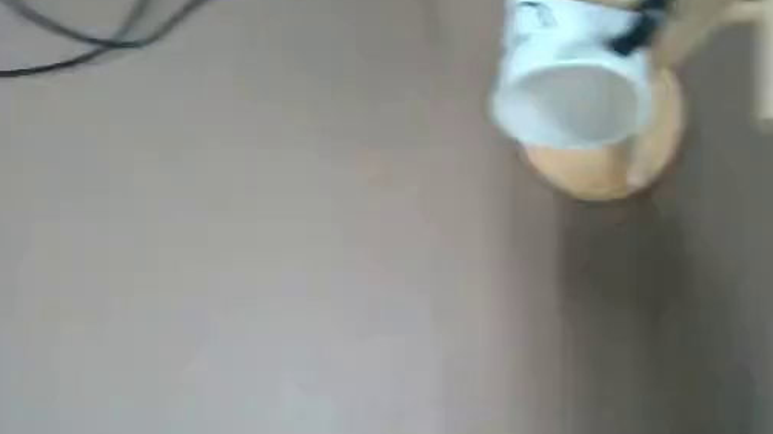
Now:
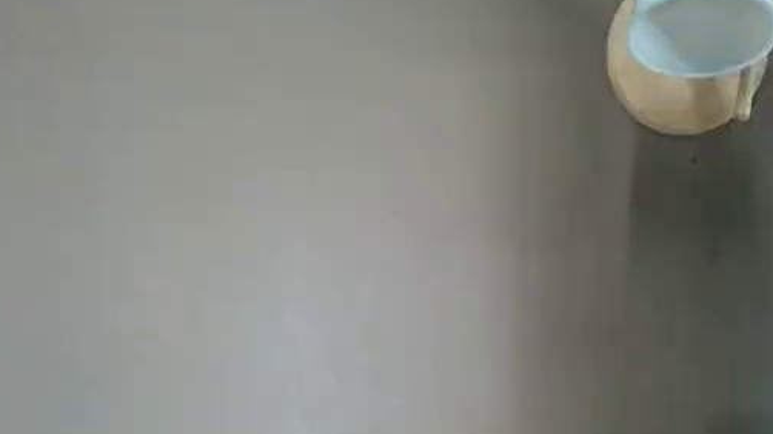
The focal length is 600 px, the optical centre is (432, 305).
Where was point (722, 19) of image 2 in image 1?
[586, 91]
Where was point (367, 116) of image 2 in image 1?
[275, 209]
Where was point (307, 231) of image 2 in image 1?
[223, 331]
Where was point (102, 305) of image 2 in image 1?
[17, 424]
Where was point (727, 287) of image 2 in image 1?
[672, 354]
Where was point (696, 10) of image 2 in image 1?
[557, 84]
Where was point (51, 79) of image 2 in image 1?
out of view
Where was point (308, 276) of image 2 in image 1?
[227, 378]
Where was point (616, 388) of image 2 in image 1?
out of view
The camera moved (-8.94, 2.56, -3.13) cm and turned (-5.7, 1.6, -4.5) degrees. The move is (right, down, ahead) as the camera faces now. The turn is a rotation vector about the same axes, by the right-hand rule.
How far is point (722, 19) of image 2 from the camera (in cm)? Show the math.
Match in image 1: (586, 91)
Lens distortion: small
Corrected for the turn = (586, 91) rotated by (5.7, -1.6, 4.5) degrees = (593, 36)
Disparity in x = 593 - 722 = -129 px
Pixels from centre = 593 - 432 = 161 px
Depth = (focal length · move right - pixels from centre · move ahead) / disparity = (600 · (-8.94) - 161 · (-3.13)) / (-129) = (-5364 - (-503.93)) / (-129) = -4860.07 / (-129) = 37.7 cm
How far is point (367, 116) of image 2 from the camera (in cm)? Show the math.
Match in image 1: (275, 209)
Lens distortion: small
Corrected for the turn = (275, 209) rotated by (5.7, -1.6, 4.5) degrees = (264, 132)
Disparity in x = 264 - 367 = -103 px
Pixels from centre = 264 - 432 = -168 px
Depth = (focal length · move right - pixels from centre · move ahead) / disparity = (600 · (-8.94) - (-168) · (-3.13)) / (-103) = (-5364 - 525.84) / (-103) = -5889.84 / (-103) = 57.2 cm
